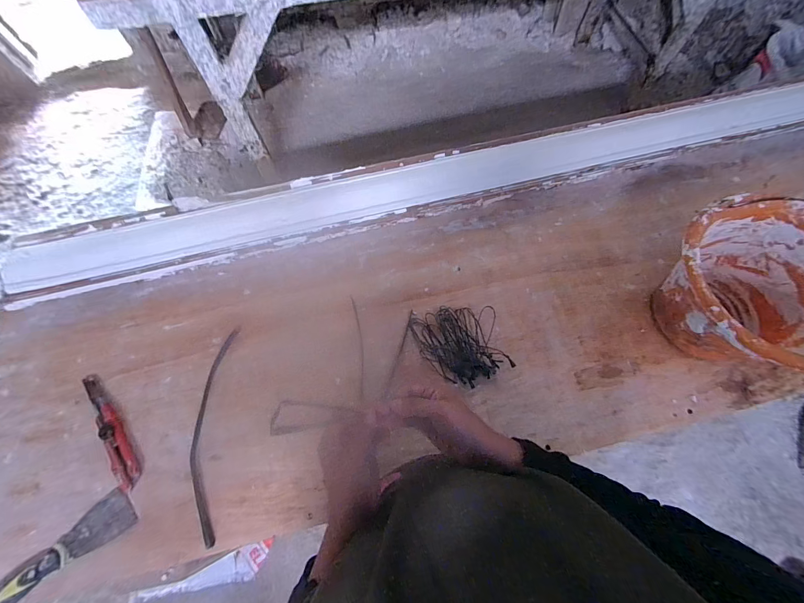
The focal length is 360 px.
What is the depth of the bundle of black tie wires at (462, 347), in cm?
58.6
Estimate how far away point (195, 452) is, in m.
0.540
